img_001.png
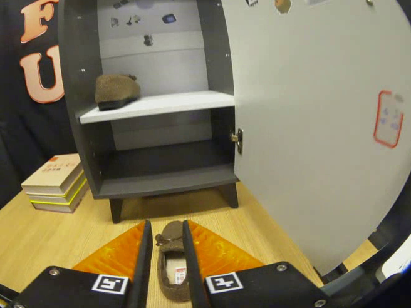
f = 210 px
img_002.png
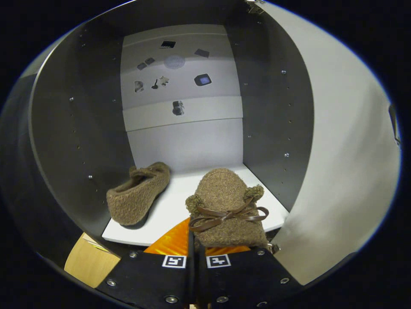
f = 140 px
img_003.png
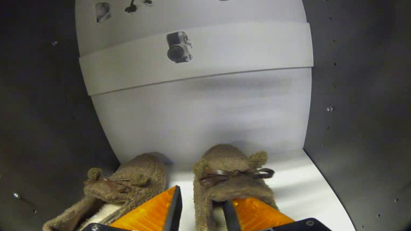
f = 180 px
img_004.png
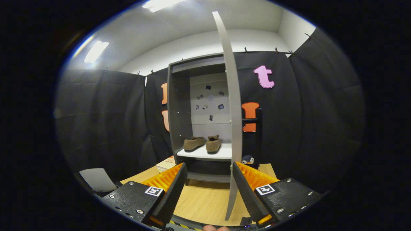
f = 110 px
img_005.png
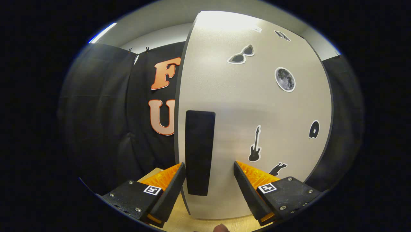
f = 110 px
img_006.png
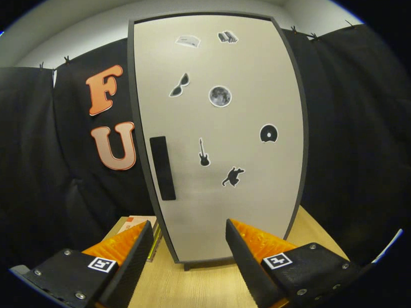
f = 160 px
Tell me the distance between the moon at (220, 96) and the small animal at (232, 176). Around 16.9 centimetres
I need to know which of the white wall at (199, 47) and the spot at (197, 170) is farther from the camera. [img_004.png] The white wall at (199, 47)
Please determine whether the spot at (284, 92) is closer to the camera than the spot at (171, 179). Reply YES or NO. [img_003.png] YES
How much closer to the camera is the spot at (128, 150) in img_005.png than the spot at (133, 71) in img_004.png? 99.3 centimetres
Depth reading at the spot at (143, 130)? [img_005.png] Around 70.9 centimetres
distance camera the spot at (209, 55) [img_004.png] Around 52.9 centimetres
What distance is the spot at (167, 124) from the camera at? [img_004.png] Around 113.6 centimetres
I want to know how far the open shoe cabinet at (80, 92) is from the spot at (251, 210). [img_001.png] Around 49.5 centimetres
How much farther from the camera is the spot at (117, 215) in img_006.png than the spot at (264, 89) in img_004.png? 13.7 centimetres
